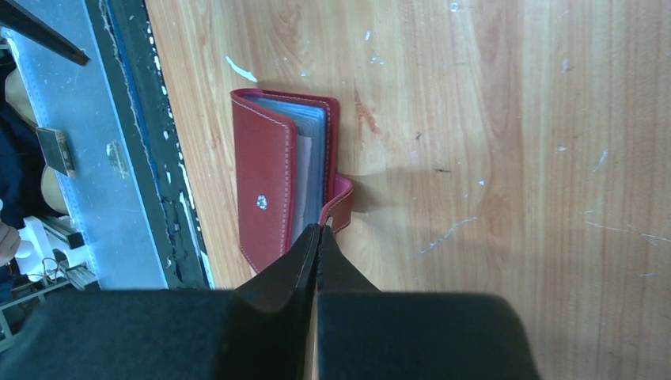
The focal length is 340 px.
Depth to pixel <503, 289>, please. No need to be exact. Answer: The camera is 15 centimeters from pixel <503, 289>.
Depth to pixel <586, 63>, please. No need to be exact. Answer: The camera is 11 centimeters from pixel <586, 63>.
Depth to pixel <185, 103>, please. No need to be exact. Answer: The camera is 28 centimeters from pixel <185, 103>.
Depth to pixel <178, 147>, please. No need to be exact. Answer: The camera is 31 centimeters from pixel <178, 147>.
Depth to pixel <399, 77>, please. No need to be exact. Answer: The camera is 15 centimeters from pixel <399, 77>.
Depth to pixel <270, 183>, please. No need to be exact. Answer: The camera is 18 centimeters from pixel <270, 183>.
